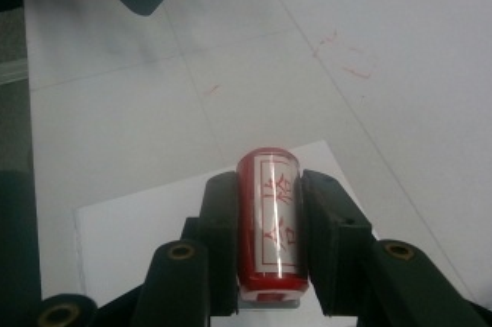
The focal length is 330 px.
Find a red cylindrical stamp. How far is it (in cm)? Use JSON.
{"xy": [273, 274], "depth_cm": 8.5}
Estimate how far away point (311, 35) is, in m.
0.25
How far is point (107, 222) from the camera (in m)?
0.18
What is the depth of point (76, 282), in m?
0.16
